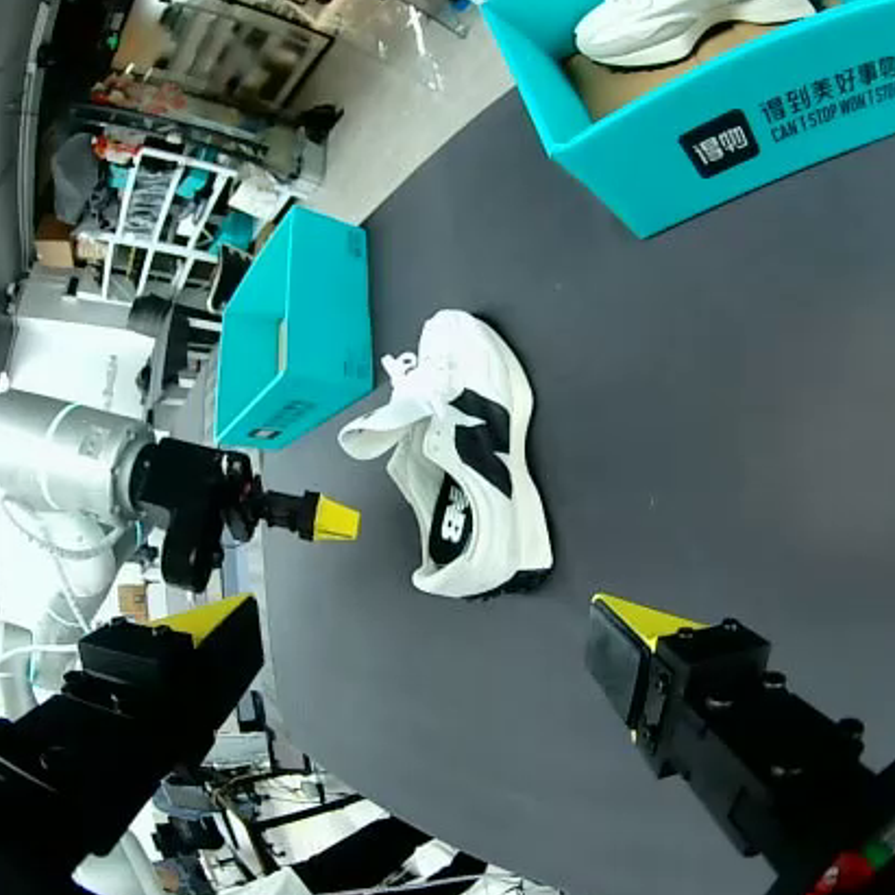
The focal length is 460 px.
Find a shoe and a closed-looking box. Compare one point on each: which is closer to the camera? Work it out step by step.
Shoe: pixel (467, 462), depth: about 38.0 cm
Closed-looking box: pixel (299, 325), depth: about 58.7 cm
Compare the depths: 38.0 < 58.7
Closer to the camera: shoe
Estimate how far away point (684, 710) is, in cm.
5.6
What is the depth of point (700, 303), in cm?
30.5
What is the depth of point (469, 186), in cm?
53.0
